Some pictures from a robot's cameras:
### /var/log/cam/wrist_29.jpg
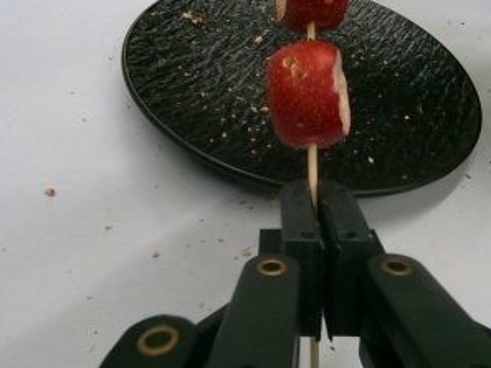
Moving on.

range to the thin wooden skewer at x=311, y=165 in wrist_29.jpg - 4 inches
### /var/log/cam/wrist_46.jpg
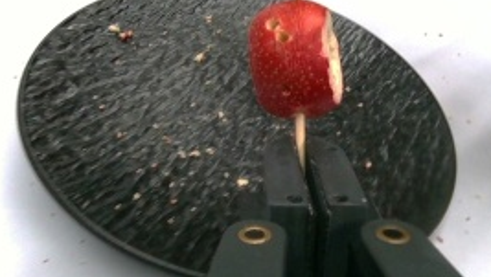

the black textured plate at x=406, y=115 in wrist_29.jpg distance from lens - 8 inches
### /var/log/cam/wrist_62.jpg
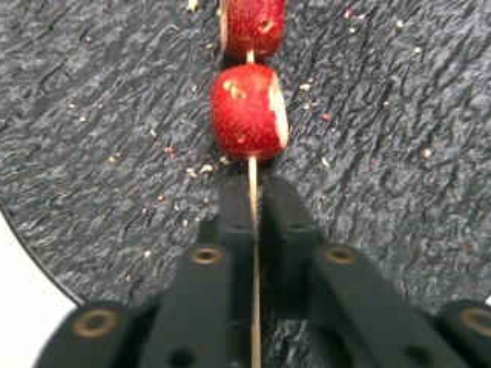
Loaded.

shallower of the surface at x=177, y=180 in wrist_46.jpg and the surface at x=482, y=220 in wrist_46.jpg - the surface at x=177, y=180 in wrist_46.jpg
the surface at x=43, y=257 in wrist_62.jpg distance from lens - 4 inches
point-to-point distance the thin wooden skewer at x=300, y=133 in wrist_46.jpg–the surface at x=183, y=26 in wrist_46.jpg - 6 inches
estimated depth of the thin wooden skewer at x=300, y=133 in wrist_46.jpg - 4 inches
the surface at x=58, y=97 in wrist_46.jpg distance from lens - 7 inches
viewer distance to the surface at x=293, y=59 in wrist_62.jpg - 5 inches
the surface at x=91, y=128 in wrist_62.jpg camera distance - 5 inches
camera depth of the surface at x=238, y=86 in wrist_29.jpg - 8 inches
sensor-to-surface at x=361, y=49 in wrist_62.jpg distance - 6 inches
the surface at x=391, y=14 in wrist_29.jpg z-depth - 10 inches
